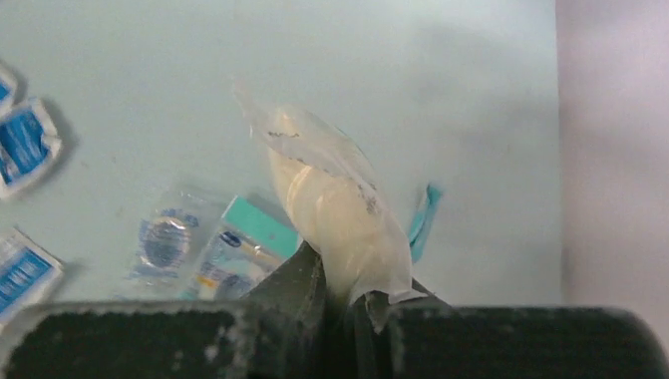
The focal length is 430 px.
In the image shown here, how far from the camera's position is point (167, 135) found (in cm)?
30.5

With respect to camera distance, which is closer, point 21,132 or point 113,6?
point 21,132

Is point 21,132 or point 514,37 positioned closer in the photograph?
point 21,132

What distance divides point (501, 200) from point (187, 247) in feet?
1.036

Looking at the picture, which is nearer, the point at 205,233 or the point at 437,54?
the point at 205,233

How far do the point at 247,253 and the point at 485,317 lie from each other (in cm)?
29.7

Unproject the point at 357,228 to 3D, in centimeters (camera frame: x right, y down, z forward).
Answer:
(0.6, 1.0, 11.1)

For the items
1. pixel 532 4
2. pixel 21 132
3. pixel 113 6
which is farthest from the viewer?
pixel 532 4

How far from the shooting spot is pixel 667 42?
415 millimetres

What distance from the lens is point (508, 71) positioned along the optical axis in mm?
469

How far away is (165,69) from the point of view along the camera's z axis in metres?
0.308

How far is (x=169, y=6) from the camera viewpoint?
1.025 feet

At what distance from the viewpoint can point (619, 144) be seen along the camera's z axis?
449 millimetres

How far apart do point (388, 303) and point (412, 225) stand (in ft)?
1.064

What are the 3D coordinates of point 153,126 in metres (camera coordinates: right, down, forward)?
(-0.128, -0.045, 0.302)

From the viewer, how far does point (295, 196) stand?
118 mm

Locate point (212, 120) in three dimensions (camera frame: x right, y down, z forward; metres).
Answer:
(-0.091, -0.052, 0.320)

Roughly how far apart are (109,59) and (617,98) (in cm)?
49.1

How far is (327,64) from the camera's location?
14.46 inches

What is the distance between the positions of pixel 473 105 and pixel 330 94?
0.542 ft

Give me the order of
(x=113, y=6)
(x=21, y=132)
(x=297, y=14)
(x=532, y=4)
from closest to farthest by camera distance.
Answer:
(x=21, y=132) < (x=113, y=6) < (x=297, y=14) < (x=532, y=4)

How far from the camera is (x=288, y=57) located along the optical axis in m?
0.351

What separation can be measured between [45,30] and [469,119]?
0.365m
